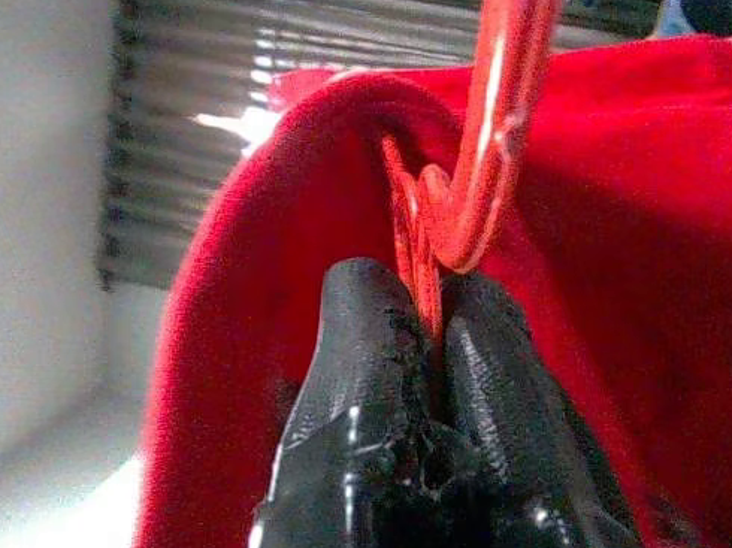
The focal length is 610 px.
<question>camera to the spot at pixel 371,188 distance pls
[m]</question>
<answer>0.122 m</answer>
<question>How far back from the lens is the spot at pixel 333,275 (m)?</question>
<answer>0.081 m</answer>
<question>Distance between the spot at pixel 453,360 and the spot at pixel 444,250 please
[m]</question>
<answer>0.013 m</answer>
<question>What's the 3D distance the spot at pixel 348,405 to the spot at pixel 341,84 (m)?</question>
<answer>0.069 m</answer>
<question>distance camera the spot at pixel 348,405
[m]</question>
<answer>0.061 m</answer>
